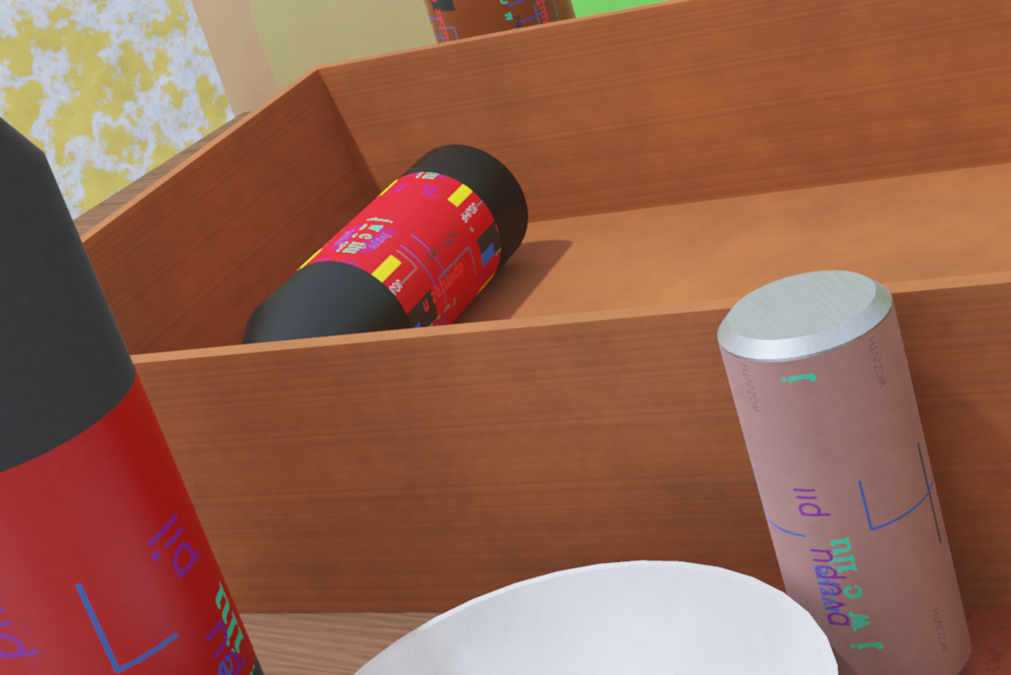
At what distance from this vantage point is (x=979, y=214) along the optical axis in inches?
34.39

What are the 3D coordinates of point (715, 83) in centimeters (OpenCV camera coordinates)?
(11.6, -14.0, 96.6)

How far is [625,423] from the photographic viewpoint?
1.998 feet

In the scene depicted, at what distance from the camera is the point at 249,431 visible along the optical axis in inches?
26.87

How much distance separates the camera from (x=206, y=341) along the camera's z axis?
950 mm

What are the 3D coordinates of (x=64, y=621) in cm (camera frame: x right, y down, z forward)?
(-14.0, 9.0, 55.4)

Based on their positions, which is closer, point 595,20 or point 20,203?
point 20,203

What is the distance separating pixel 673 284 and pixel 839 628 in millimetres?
385

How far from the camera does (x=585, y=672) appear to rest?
587 millimetres

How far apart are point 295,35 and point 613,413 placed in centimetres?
94.2

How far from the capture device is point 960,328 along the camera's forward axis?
54.1 cm

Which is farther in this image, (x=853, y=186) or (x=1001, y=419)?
(x=853, y=186)

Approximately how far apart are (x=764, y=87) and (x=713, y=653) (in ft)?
1.521

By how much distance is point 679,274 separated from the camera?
917 millimetres

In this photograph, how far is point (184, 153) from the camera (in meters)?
1.482

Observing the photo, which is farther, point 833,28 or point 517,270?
point 517,270

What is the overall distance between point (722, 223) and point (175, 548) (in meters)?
0.471
